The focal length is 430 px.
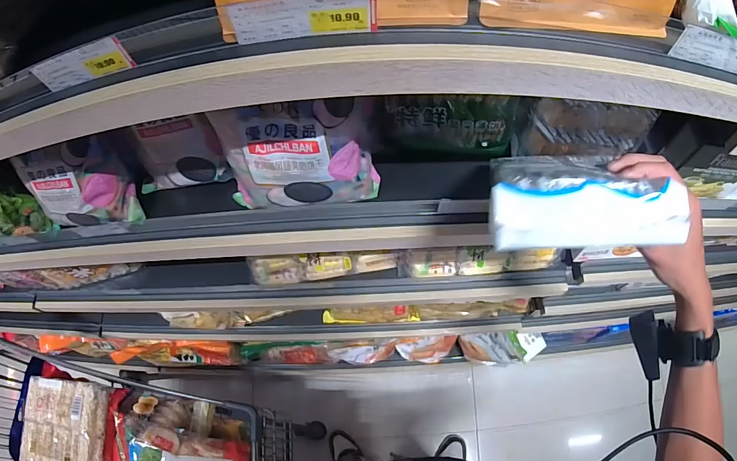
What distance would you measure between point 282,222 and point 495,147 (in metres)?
0.289

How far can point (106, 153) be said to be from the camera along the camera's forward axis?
448 millimetres

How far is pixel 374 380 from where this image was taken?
142.1 centimetres

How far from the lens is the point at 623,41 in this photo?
0.259 metres

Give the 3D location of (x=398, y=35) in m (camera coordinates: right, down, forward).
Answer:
(0.018, -0.130, 0.264)

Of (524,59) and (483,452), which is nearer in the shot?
(524,59)

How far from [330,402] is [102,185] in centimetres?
117.4

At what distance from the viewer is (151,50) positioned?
0.275m

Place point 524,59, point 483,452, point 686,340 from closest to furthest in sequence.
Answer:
point 524,59 < point 686,340 < point 483,452

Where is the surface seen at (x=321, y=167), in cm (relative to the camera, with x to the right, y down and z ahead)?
(-4.8, -6.4, 43.0)

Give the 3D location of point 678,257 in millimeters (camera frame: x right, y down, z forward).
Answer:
(271, 19, 304)

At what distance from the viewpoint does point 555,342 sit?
47.34 inches

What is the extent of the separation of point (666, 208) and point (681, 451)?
0.800ft

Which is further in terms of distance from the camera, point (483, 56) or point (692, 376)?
point (692, 376)

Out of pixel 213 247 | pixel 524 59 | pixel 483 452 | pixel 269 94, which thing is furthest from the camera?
pixel 483 452

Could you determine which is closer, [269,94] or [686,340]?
[269,94]

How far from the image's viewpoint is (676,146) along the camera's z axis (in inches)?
16.25

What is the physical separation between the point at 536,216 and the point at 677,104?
0.515 ft

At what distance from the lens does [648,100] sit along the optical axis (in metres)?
0.269

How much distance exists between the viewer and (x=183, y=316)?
0.946m

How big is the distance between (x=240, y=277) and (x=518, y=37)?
2.070 feet

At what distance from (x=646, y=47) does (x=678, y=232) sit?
14.6 cm

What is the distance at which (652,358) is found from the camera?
351mm
